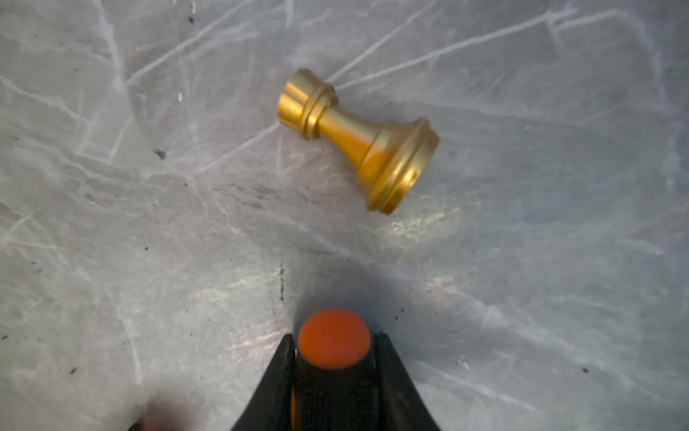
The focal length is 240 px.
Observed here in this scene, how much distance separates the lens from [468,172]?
0.09 meters

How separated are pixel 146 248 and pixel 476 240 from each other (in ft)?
0.43

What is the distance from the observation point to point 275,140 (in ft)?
0.29

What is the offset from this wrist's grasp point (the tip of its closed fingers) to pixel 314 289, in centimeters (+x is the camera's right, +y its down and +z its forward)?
(-0.8, -2.0, 0.3)

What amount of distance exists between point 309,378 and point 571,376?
4.21 inches

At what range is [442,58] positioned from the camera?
0.08 m

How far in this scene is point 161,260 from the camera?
99 millimetres

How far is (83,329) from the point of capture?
0.10m

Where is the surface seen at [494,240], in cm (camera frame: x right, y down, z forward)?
(5.9, 1.1, 9.1)

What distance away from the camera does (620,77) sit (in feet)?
0.27

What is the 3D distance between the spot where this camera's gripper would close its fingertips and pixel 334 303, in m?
0.01

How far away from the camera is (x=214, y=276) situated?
0.10 metres

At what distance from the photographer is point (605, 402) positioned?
9.8 centimetres

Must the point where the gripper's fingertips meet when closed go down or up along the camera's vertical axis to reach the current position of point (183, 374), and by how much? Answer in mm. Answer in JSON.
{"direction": "down", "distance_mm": 18}

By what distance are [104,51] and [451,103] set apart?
0.13 metres

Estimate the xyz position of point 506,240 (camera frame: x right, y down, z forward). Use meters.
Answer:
(0.064, 0.011, 0.091)

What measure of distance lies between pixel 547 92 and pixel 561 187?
0.104 ft

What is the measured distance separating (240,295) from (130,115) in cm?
7.7

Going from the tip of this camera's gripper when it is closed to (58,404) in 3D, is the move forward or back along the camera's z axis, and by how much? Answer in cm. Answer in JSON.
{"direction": "forward", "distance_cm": 1.7}

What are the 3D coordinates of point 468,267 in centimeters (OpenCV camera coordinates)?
(5.0, 2.1, 9.3)

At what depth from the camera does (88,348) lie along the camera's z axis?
0.11 m

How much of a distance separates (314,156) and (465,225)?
0.201ft
